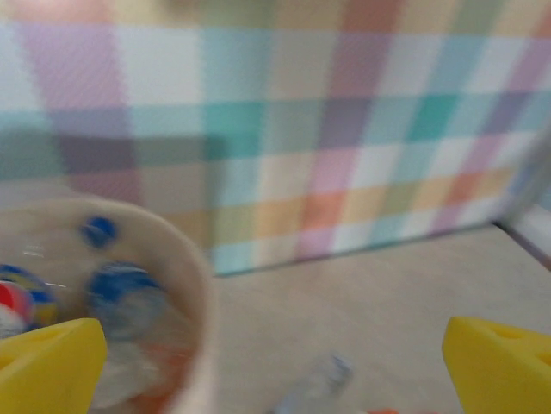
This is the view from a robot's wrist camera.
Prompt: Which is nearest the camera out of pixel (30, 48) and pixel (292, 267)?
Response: Pixel (30, 48)

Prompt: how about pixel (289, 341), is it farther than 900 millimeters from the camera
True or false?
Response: False

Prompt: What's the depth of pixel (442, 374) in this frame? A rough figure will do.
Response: About 537 millimeters

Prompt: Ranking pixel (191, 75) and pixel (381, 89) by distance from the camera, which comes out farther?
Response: Pixel (381, 89)

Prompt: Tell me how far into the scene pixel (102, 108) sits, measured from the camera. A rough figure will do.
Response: About 391 millimeters

